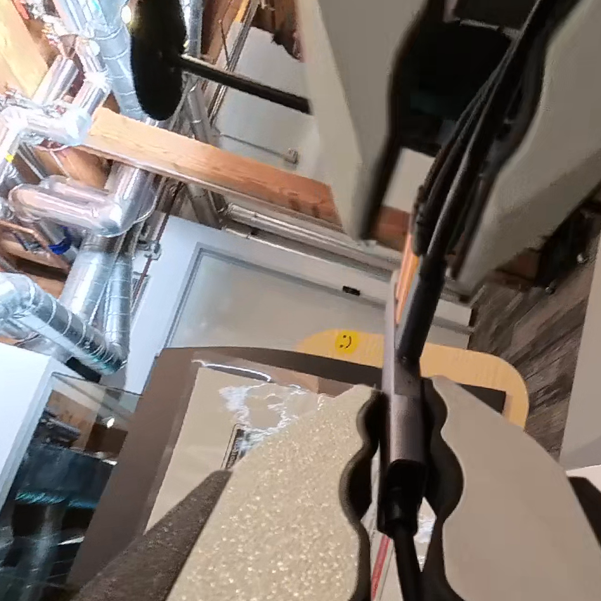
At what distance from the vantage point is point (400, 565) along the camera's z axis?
0.274ft

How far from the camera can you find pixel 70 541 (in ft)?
14.317

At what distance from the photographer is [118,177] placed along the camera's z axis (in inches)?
141.80

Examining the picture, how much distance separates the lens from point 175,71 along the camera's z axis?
2.231 metres

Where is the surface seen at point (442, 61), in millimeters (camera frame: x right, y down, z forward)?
(755, -1131, 2803)

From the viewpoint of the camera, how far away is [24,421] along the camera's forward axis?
2.761m

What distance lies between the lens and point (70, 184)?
12.199 ft

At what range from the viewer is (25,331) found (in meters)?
3.387

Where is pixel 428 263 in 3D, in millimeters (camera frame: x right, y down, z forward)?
(31, -7, 121)

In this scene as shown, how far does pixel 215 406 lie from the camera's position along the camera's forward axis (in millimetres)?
509

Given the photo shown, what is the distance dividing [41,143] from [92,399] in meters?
1.454

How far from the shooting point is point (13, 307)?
2.893 metres

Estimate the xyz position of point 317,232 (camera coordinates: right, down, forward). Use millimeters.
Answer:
(239, -546, 5195)
